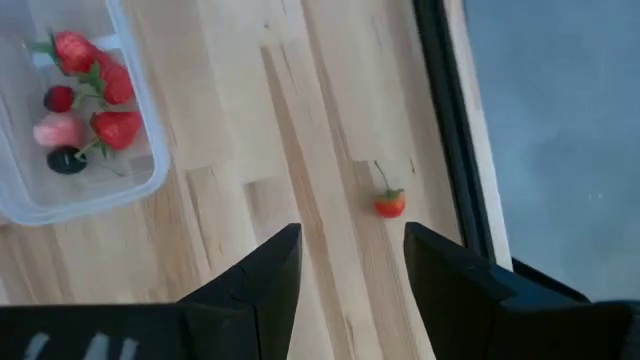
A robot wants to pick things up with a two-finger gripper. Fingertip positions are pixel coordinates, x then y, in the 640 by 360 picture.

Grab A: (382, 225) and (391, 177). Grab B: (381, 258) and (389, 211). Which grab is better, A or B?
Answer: A

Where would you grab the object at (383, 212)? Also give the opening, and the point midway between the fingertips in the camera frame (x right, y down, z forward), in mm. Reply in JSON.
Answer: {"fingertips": [[363, 208], [414, 199]], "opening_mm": 49, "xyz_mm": [58, 21, 297]}

